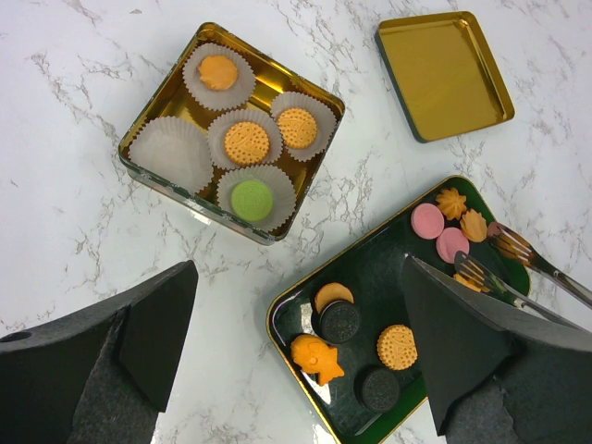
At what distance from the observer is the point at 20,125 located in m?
0.344

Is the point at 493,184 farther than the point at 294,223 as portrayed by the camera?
Yes

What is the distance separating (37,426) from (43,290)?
0.320 metres

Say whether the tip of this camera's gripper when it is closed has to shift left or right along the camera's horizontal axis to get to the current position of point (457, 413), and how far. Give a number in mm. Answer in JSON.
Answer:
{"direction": "right", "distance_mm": 44}

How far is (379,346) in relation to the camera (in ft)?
1.288

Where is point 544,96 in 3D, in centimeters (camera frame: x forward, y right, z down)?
(56.3, 38.0, -19.8)

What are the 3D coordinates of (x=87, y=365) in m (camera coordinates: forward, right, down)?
(0.075, -0.045, 0.030)

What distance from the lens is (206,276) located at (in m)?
0.367

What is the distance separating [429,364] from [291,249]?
285 millimetres

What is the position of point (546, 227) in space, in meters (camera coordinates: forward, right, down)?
(0.511, 0.347, 0.006)

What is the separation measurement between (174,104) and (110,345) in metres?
0.339

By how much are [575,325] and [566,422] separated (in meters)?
0.533

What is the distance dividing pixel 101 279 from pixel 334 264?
0.767 ft

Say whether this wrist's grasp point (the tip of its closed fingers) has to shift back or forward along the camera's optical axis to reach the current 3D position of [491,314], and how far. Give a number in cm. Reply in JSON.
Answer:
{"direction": "back", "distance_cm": 6.2}

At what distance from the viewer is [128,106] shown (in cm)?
37.6

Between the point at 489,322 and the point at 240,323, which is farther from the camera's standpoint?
the point at 240,323

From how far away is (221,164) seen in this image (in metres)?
0.360

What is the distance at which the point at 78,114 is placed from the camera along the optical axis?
361 millimetres

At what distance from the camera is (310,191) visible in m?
0.417

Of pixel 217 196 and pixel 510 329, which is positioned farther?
pixel 217 196

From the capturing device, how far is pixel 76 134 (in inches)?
14.04

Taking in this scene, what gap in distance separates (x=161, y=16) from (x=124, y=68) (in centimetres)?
7.9

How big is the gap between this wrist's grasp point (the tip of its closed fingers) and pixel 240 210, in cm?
22.8

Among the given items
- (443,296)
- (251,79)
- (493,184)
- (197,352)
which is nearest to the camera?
(443,296)

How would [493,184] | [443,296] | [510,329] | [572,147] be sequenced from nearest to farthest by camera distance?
[510,329]
[443,296]
[493,184]
[572,147]

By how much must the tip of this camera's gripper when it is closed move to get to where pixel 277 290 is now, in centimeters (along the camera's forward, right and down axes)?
(23.5, -2.5, 5.3)

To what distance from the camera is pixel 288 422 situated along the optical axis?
363 mm
